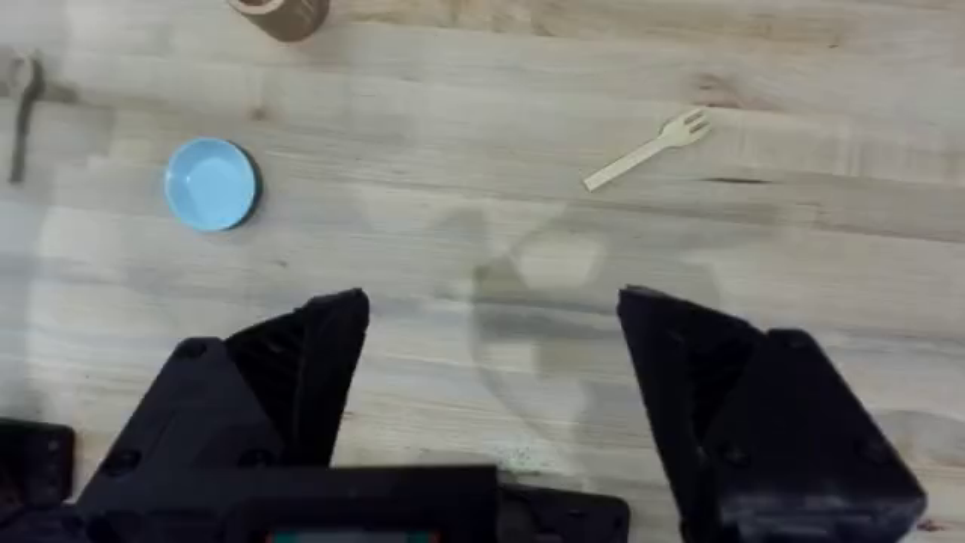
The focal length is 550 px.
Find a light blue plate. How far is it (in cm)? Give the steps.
Pixel: (208, 178)
Opposite edges: (210, 139), (210, 230)
Size in the image = 230 - 139 = 91 px
Physical size ≈ 7.7 cm
Depth = focal length × physical size / size in the image = 550 × 7.7 / 91 = 46.5 cm
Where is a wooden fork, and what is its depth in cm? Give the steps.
Pixel: (685, 128)
Opposite edges: (584, 180), (708, 118)
Size in the image = √((708 - 584)² + (180 - 118)²) = 139 px
Physical size ≈ 11.3 cm
Depth = focal length × physical size / size in the image = 550 × 11.3 / 139 = 44.7 cm
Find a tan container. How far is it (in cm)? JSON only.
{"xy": [282, 23], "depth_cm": 43.6}
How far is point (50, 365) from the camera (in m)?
0.49
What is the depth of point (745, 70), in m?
0.45
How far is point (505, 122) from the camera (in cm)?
46.4
